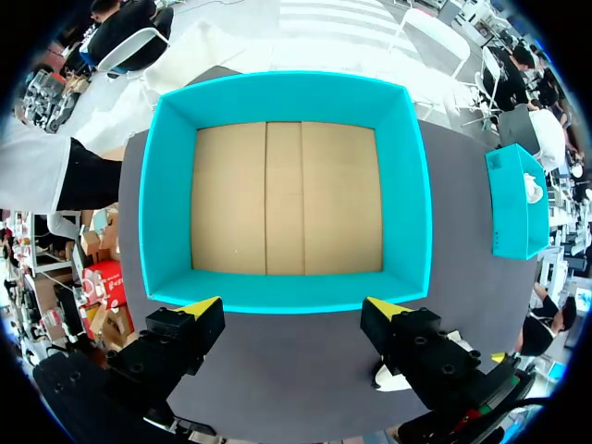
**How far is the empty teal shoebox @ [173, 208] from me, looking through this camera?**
approx. 27.5 centimetres

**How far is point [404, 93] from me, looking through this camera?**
approx. 19.9 centimetres

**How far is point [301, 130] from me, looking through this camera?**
approx. 33.1 centimetres

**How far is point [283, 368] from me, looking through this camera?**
approx. 33.9 centimetres

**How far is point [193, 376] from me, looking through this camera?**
approx. 33.7 centimetres

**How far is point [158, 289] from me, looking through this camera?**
approx. 21.5 centimetres

